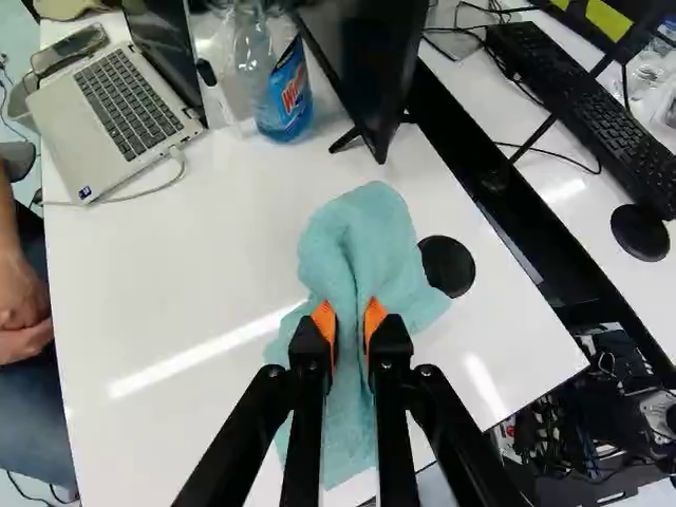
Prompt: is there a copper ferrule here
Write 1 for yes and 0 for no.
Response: 0

